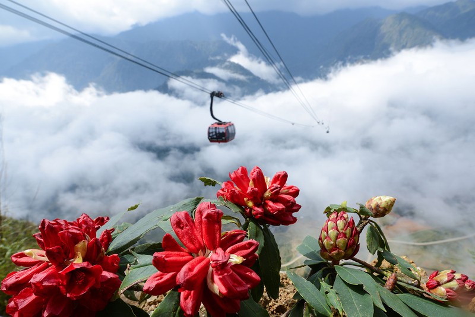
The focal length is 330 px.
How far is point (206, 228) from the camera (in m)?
0.31
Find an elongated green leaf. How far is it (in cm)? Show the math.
Location: (149, 224)
Edge pixels: (108, 248), (201, 197)
Size in the image = sqrt((201 - 108)**2 + (248 - 197)**2) = 106 px
Physical size ~ 13.0 cm
Depth = focal length * physical size / size in the image = 330 * 13.0 / 106 = 40.5 cm
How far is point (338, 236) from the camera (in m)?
0.44
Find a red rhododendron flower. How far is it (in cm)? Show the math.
Location: (262, 196)
Edge pixels: (224, 181), (298, 210)
Size in the image = sqrt((298 - 224)**2 + (210 - 181)**2) = 79 px
Physical size ~ 10.0 cm
Depth = focal length * physical size / size in the image = 330 * 10.0 / 79 = 41.8 cm
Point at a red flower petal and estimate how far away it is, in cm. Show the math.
Location: (210, 225)
Edge pixels: (209, 203), (212, 249)
Size in the image = sqrt((212 - 209)**2 + (249 - 203)**2) = 46 px
Physical size ~ 4.2 cm
Depth = focal length * physical size / size in the image = 330 * 4.2 / 46 = 30.1 cm
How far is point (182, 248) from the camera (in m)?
0.32
